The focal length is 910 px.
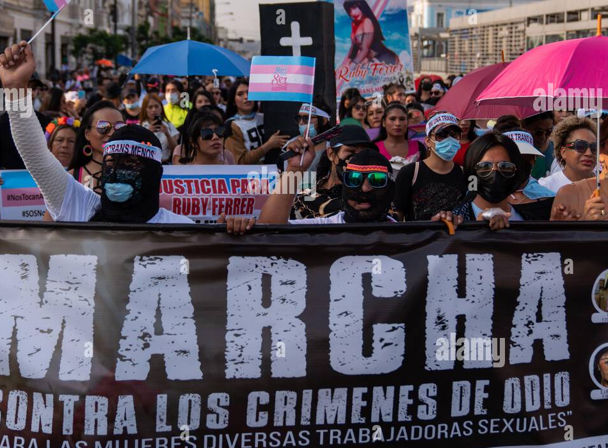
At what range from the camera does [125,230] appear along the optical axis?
3.94m

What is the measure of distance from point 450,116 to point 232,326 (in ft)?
8.95

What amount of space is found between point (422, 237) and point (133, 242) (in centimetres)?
127

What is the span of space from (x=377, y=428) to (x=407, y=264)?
72cm

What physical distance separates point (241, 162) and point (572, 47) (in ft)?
11.0

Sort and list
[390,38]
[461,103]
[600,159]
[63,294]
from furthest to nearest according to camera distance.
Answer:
[390,38] → [461,103] → [600,159] → [63,294]

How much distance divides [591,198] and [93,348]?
8.63ft

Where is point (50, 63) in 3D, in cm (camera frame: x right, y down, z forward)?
(-1469, -930, 5230)

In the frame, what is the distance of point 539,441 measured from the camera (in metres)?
3.96

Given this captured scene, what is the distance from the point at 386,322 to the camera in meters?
3.96

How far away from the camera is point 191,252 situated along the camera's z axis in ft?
13.0

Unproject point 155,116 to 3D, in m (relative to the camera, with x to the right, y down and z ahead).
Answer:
(-1.64, -1.19, 9.98)

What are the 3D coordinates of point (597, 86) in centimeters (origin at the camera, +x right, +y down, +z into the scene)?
(153, -72, 479)

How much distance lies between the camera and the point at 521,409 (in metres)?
3.98

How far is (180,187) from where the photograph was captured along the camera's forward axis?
18.5 feet

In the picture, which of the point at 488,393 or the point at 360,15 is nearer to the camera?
the point at 488,393

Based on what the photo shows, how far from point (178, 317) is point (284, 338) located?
466 mm

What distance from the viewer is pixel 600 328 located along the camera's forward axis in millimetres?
4114

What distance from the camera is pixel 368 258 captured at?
13.1 feet

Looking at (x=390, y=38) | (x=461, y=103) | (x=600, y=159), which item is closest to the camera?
(x=600, y=159)

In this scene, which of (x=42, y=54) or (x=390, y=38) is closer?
(x=390, y=38)

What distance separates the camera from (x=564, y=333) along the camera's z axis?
408 cm

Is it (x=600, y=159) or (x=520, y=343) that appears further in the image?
(x=600, y=159)
